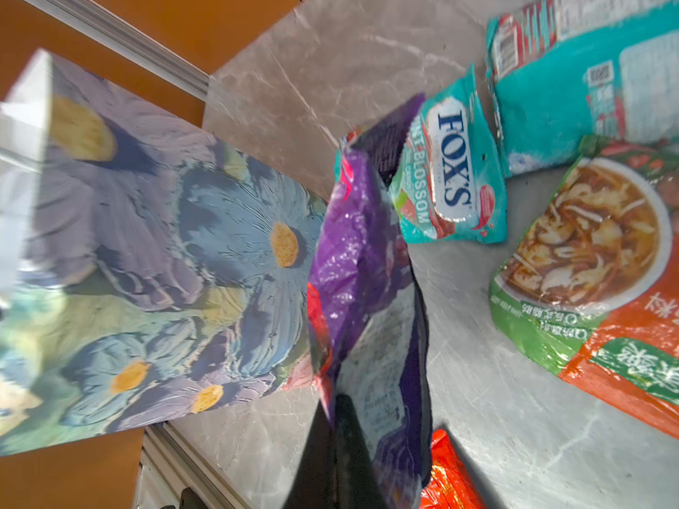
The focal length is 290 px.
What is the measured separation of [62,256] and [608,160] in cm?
29.8

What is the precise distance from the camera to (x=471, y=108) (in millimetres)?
236

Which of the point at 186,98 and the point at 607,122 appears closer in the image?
the point at 607,122

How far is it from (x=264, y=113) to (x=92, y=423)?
468mm

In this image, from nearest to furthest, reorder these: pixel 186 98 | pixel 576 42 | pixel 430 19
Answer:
pixel 576 42 < pixel 430 19 < pixel 186 98

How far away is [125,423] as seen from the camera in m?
0.169

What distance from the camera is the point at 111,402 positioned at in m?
0.153

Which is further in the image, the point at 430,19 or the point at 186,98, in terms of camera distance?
the point at 186,98

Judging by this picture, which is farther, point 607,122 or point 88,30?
point 88,30

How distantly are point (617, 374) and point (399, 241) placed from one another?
0.191 m

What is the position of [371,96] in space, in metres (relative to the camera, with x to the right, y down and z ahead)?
(0.039, -0.180, 0.344)

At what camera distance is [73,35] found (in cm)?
51.2

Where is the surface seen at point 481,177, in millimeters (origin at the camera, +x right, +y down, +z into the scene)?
(115, -59, 233)

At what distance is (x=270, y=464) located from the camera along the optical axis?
14.42 inches

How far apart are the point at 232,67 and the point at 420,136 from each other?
21.46 inches

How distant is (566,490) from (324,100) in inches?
17.21

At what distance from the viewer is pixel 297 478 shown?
63mm

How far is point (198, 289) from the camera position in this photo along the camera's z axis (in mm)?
171

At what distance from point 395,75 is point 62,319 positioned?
35.0cm

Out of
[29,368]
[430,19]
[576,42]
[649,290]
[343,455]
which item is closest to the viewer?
[343,455]

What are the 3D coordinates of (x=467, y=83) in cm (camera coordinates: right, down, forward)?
(10.8, -13.5, 24.0)

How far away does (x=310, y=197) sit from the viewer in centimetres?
30.1

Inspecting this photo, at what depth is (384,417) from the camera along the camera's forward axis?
0.094 m
